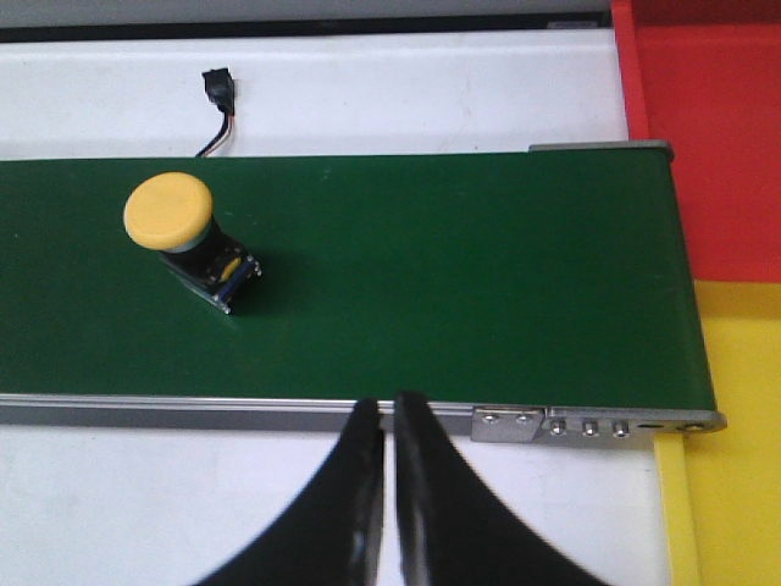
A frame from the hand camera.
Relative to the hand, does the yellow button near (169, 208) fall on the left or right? Left
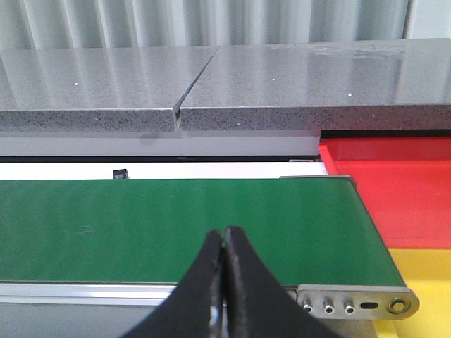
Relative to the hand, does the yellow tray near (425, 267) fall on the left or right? Right
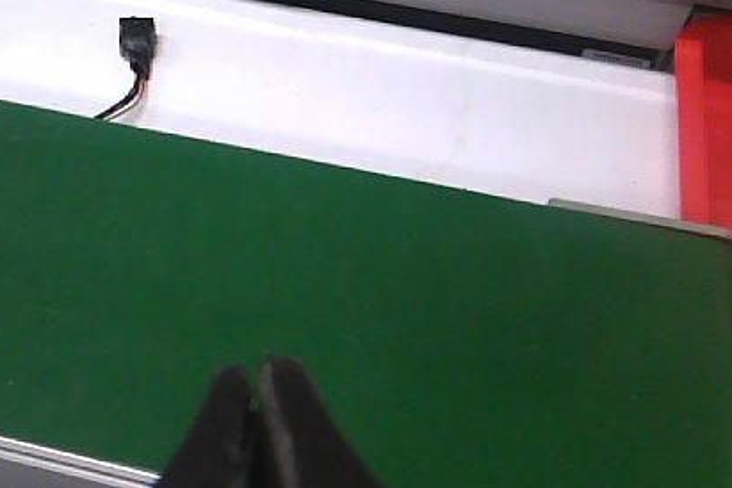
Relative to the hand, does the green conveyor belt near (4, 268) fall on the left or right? Left
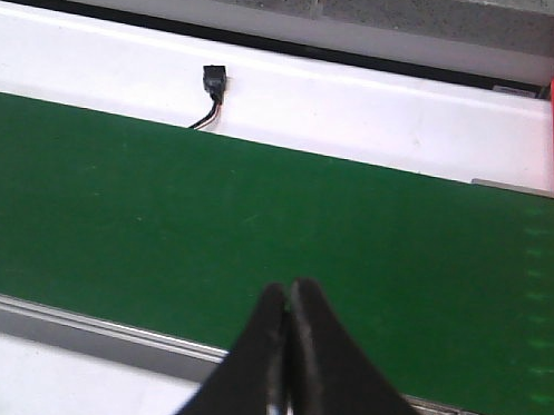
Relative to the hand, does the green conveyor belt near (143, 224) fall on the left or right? Left
